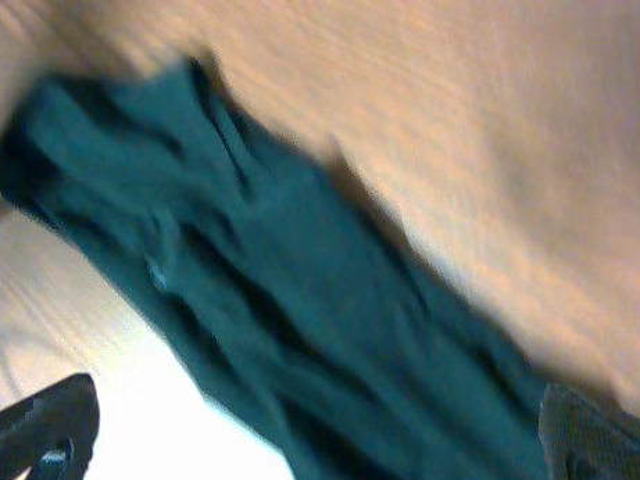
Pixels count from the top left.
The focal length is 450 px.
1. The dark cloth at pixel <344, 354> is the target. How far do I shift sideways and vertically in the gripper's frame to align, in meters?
right by 0.014, down by 0.083
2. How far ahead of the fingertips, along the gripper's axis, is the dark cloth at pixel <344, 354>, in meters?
0.126
